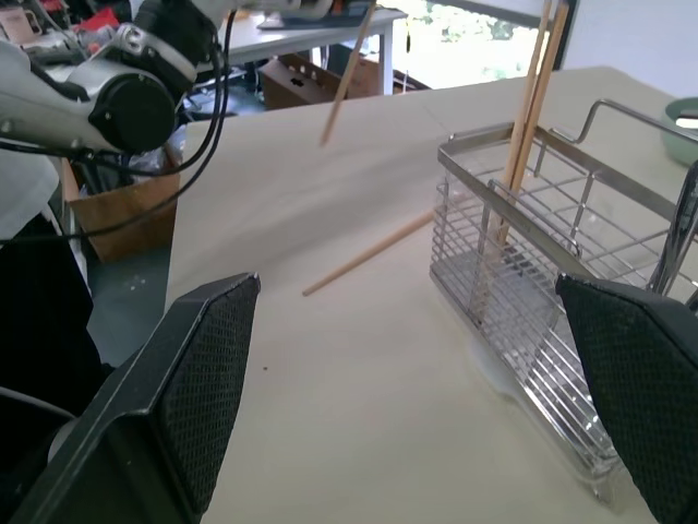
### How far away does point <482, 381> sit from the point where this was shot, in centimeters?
31.7cm

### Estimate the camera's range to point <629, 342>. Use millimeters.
75mm

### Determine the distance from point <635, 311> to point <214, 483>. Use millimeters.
78mm

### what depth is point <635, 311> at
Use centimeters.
7.5cm

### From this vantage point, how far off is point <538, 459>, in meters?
0.273m

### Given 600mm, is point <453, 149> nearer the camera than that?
Yes

